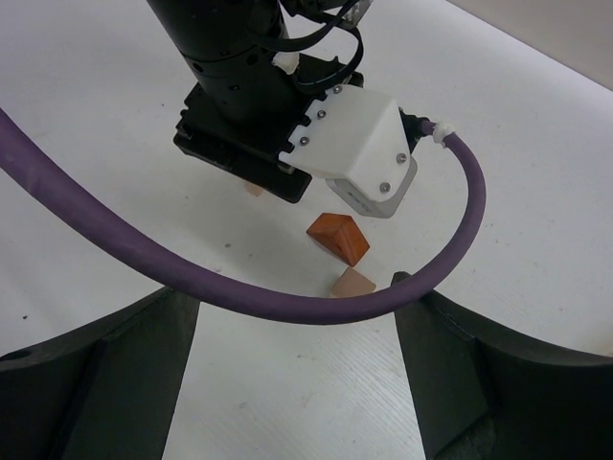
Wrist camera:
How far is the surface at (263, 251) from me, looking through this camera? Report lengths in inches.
14.5in
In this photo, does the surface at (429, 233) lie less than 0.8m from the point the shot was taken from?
yep
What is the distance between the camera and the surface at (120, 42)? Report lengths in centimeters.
47.8cm
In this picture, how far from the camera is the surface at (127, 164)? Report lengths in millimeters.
401mm
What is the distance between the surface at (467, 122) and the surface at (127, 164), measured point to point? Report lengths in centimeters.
39.2cm
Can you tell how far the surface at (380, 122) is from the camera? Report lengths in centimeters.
19.5cm
